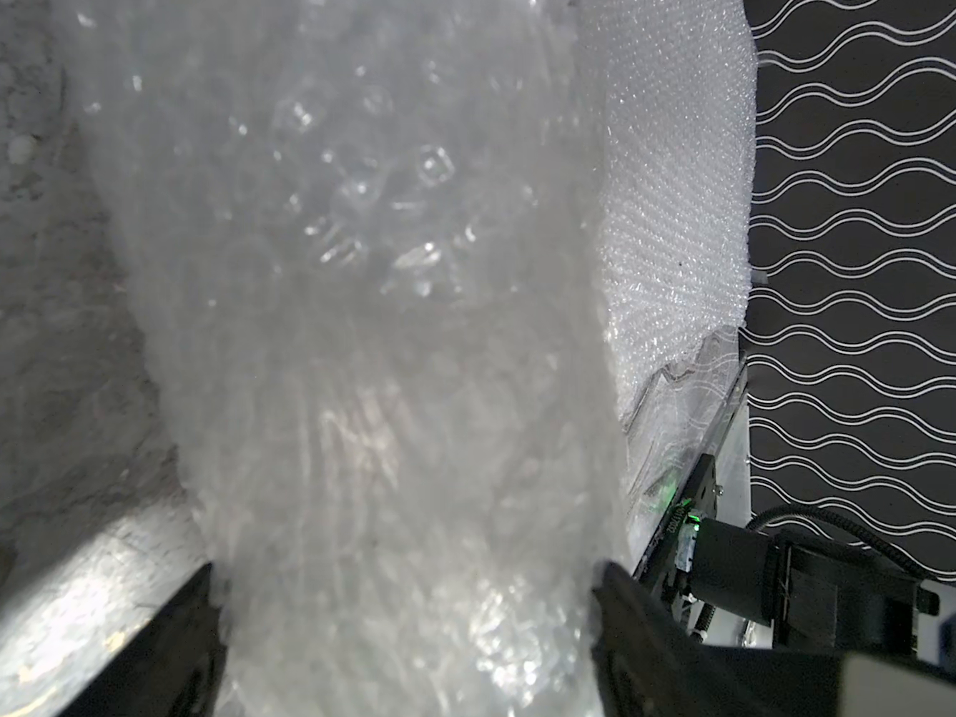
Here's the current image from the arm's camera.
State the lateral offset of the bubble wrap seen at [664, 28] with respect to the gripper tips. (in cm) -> right by 15.6
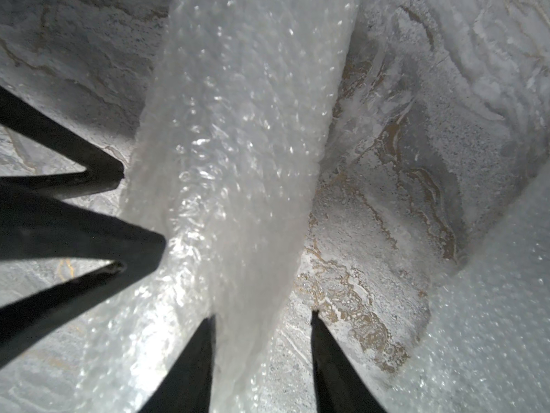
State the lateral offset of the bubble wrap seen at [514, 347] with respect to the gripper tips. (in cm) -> right by 21.9
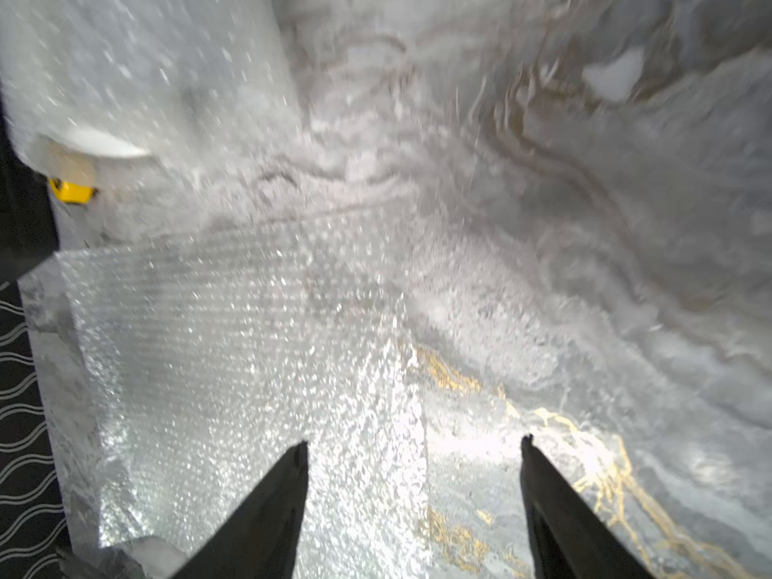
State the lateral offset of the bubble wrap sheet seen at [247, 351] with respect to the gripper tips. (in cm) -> left by 13.9
